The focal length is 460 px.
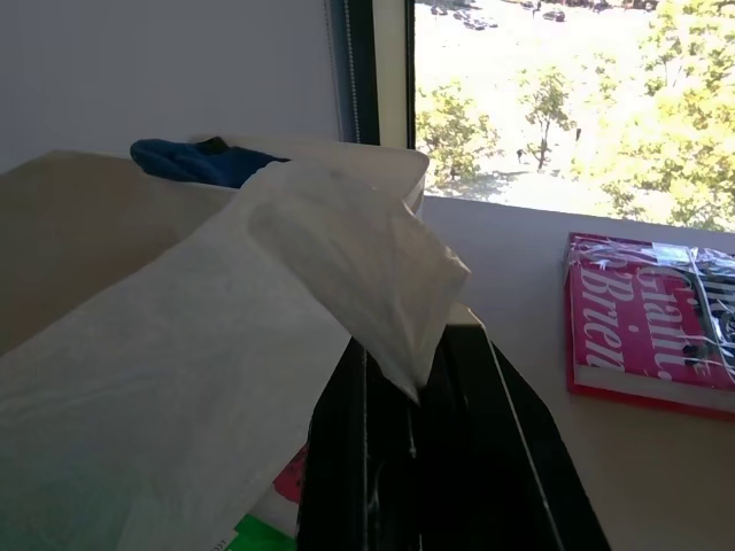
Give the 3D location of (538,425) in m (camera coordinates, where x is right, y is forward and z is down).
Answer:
(0.024, 0.061, 0.020)

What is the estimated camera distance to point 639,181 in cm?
111.2

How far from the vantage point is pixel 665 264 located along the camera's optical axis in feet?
1.199

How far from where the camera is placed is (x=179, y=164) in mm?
393

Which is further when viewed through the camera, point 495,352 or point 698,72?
point 698,72

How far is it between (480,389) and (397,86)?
0.827 m

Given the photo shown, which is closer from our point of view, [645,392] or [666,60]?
[645,392]

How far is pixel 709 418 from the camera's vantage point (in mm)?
288

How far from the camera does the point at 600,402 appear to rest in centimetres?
30.4

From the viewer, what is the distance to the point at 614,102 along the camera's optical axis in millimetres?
1042

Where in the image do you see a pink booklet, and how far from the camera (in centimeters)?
[649,316], 32.2 centimeters

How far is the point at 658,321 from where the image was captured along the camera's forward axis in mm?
317

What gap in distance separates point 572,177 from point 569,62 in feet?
0.880

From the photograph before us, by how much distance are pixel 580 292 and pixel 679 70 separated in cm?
93.6

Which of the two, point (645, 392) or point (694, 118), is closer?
point (645, 392)

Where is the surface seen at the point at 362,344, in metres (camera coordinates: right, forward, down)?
(0.000, 0.068, 0.011)

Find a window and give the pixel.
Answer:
(550,93)

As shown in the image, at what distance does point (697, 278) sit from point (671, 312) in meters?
0.052

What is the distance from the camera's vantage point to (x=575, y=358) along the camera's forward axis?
0.296 m
